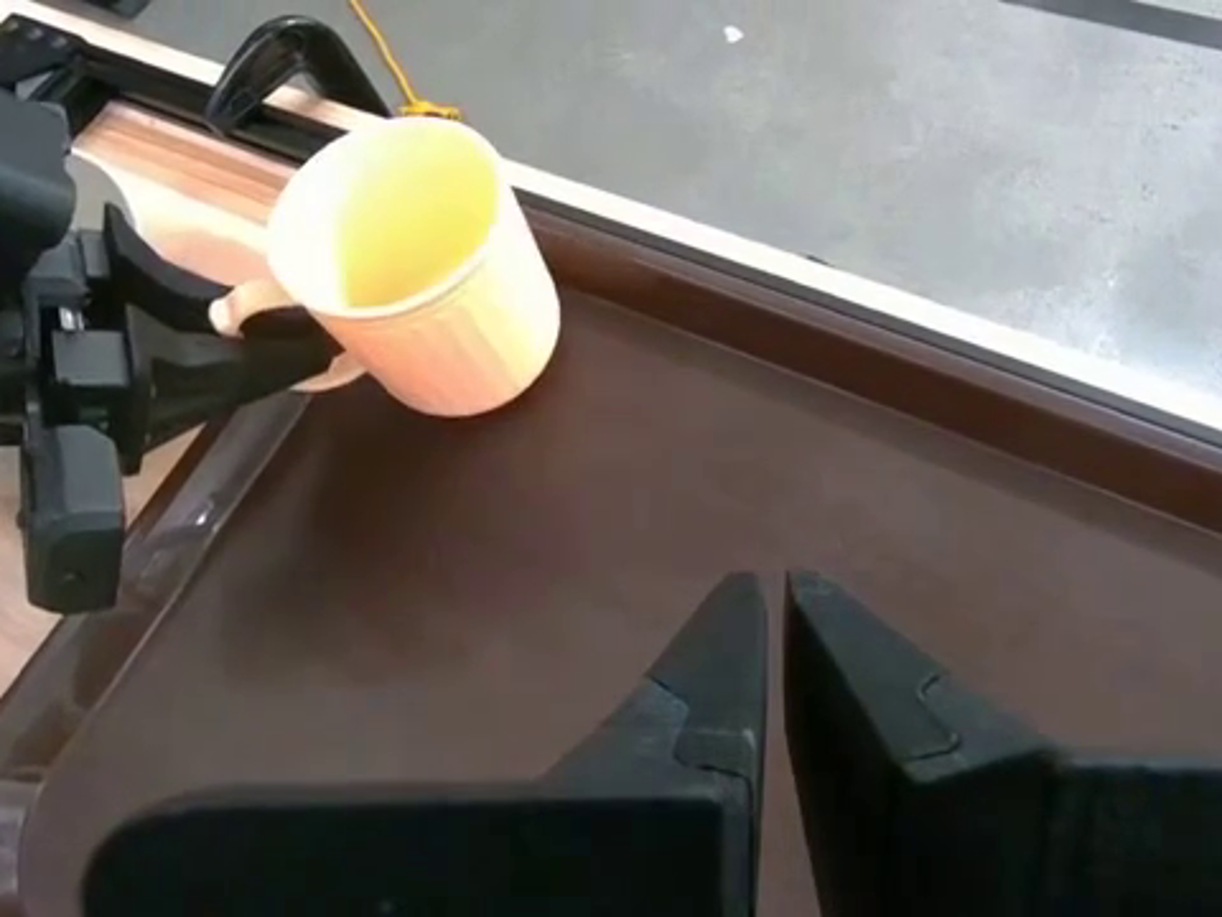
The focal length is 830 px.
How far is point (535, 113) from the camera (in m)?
1.54
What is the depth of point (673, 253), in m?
0.35
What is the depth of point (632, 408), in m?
0.34
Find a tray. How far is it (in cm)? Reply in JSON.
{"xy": [436, 576], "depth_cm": 32.7}
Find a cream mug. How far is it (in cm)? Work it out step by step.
Position in the image: (403, 255)
Edge pixels: (281, 194), (549, 361)
Span in the image = √((549 - 281)² + (361 - 194)²) = 316 px
True span ≈ 11.3 cm
Distance from the camera = focal length × true span / span in the image = 830 × 11.3 / 316 = 29.7 cm
